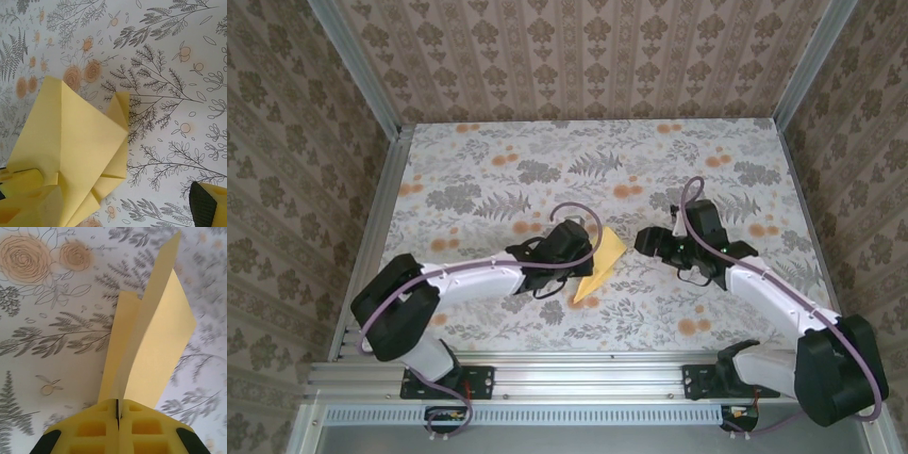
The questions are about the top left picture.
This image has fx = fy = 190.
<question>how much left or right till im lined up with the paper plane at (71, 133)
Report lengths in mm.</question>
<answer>Left by 50 millimetres</answer>
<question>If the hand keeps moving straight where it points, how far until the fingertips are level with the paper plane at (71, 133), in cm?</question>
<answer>Around 8.9 centimetres</answer>
